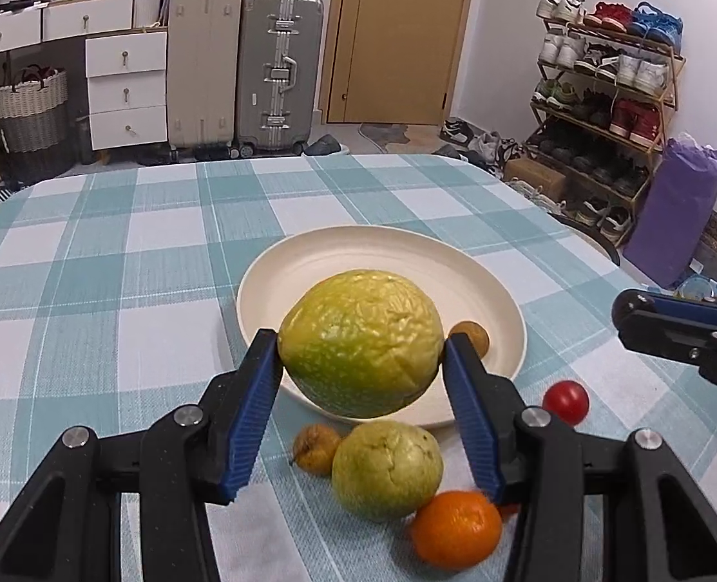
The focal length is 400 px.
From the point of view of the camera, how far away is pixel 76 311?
26.2 cm

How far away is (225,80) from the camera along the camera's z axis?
1496 millimetres

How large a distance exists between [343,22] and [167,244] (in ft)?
7.021

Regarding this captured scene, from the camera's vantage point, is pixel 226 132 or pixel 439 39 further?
pixel 439 39

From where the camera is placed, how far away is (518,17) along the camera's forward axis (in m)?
1.819

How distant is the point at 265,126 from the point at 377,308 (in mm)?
1804

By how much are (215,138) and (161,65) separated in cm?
43.8

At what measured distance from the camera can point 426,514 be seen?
16.8 cm

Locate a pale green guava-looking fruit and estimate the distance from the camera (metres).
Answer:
(386,470), 0.163 metres

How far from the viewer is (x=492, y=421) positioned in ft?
0.260

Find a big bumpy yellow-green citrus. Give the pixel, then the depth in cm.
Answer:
(364, 341), 10.7 cm

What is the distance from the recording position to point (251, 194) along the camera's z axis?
45.4cm

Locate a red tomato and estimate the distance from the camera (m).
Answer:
(566,402), 0.234 m

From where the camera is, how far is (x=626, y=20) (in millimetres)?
1103

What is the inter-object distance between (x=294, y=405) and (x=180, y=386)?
2.99 inches

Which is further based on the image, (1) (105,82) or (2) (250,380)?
(1) (105,82)

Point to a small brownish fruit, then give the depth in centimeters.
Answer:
(317, 447), 19.6 centimeters

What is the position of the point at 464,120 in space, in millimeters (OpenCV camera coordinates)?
(749, -1179, 2512)

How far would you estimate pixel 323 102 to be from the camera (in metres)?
2.198

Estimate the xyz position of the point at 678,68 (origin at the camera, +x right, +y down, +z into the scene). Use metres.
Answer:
(1.390, -0.890, 1.074)

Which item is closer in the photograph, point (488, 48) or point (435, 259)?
point (435, 259)

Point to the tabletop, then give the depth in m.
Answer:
(114, 252), 0.327 m
